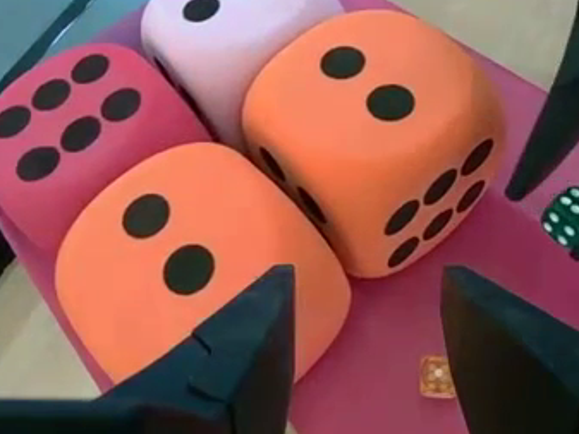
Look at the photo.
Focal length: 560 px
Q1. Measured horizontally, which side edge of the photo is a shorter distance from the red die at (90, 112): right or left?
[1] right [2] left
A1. 2

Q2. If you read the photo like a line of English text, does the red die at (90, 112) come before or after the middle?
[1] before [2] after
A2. 1

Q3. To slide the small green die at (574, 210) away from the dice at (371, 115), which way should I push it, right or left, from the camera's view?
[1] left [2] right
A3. 2

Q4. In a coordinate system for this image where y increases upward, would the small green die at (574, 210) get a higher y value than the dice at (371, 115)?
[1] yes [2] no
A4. 2

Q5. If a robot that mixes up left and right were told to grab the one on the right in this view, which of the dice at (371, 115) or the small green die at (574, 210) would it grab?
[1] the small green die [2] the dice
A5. 2

